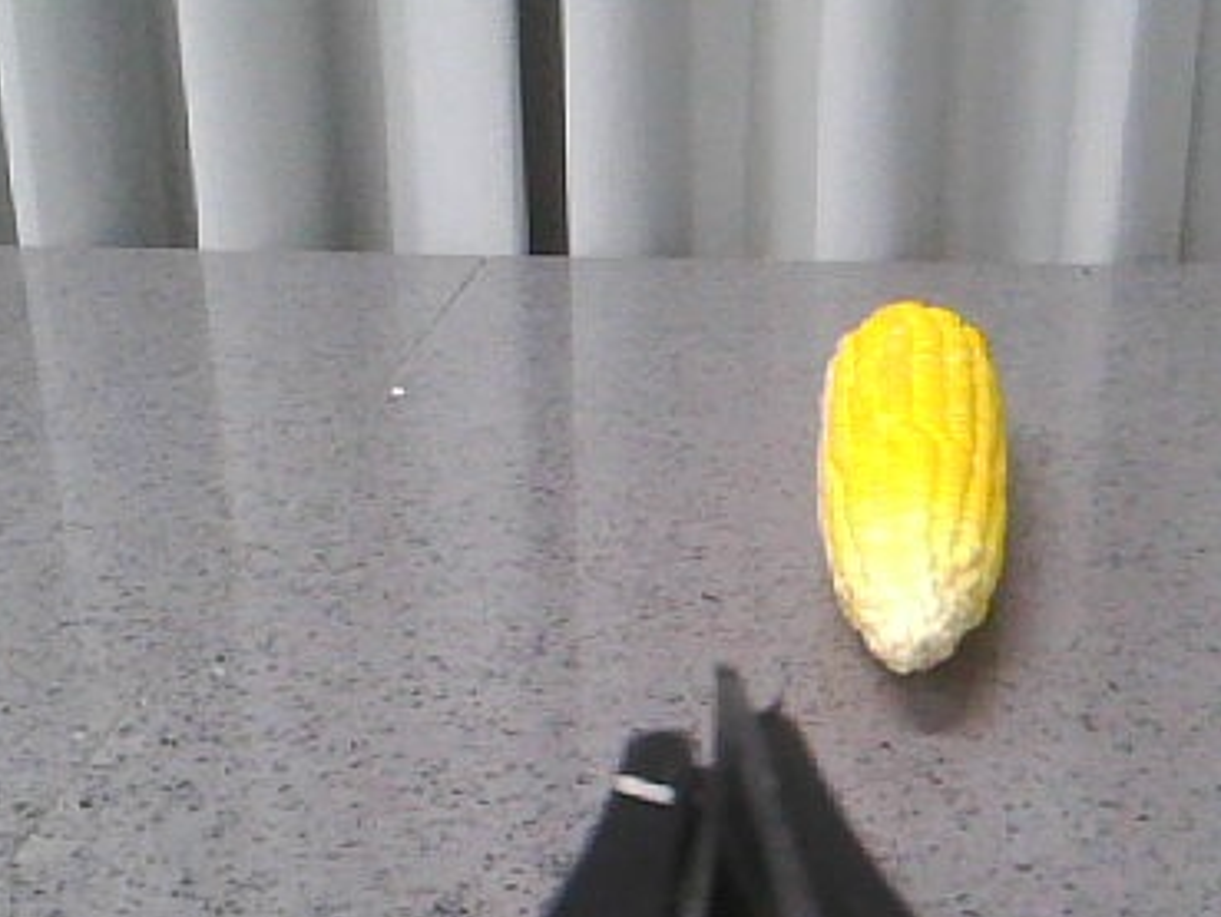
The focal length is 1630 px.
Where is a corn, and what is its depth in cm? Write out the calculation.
Position in the image: (918, 478)
Endpoints: (818, 486), (1007, 486)
Apparent size = 1007 - 818 = 189 px
Physical size ~ 4.6 cm
Distance = focal length * physical size / apparent size = 1630 * 4.6 / 189 = 39.7 cm
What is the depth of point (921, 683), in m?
0.368
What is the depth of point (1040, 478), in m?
0.492
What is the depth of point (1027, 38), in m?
0.728
